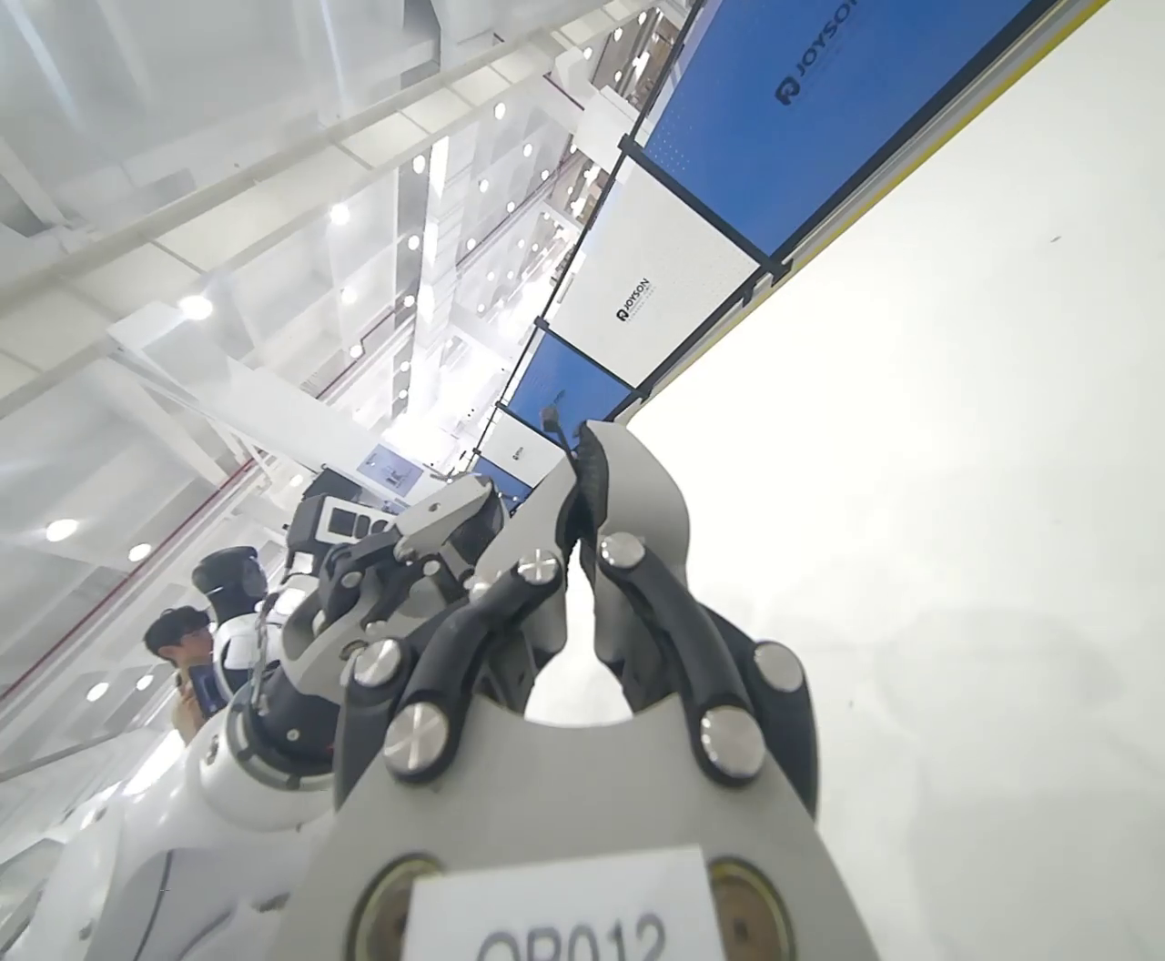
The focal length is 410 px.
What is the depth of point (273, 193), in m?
3.289
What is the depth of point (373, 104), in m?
3.972
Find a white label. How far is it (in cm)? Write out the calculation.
Position in the image: (644, 905)
Opposite edges: (410, 904), (712, 904)
Apparent span = 712 − 410 = 302 px
Real span ≈ 3.2 cm
Depth = focal length × real span / apparent span = 410 × 3.2 / 302 = 4.3 cm
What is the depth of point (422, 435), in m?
5.600
